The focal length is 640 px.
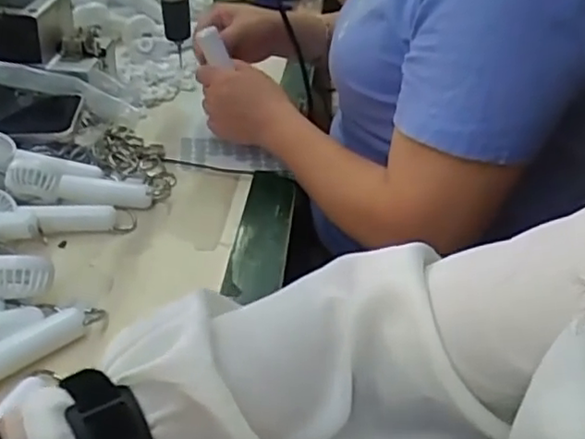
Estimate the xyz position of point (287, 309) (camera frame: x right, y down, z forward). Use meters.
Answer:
(-0.004, 0.052, 0.380)

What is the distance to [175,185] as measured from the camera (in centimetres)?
68.8

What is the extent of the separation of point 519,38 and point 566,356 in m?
0.290

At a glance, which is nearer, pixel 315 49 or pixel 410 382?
pixel 410 382

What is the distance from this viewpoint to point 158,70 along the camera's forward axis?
0.901m

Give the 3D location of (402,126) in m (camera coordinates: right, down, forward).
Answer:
(0.090, -0.078, 0.544)

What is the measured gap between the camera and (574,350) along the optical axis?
265mm

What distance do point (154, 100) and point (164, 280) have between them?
36.6 centimetres

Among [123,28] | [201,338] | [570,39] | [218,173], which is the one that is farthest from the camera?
[123,28]

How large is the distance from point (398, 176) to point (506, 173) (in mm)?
84

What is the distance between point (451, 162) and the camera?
509 mm

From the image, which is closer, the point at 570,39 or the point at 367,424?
the point at 367,424

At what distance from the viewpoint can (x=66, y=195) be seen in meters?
0.625

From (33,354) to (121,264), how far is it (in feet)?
0.427

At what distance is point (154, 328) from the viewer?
13.18 inches

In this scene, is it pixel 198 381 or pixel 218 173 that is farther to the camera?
pixel 218 173

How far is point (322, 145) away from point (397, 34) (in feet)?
0.406

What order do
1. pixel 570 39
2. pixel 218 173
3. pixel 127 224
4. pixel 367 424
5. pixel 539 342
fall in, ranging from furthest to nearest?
1. pixel 218 173
2. pixel 127 224
3. pixel 570 39
4. pixel 367 424
5. pixel 539 342

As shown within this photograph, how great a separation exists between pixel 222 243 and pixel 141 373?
0.303 meters

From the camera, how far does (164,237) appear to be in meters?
0.610

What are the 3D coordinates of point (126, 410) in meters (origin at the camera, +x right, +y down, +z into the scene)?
(-0.081, 0.093, 0.308)

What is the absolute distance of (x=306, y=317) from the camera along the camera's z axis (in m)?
0.373

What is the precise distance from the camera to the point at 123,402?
0.310 m
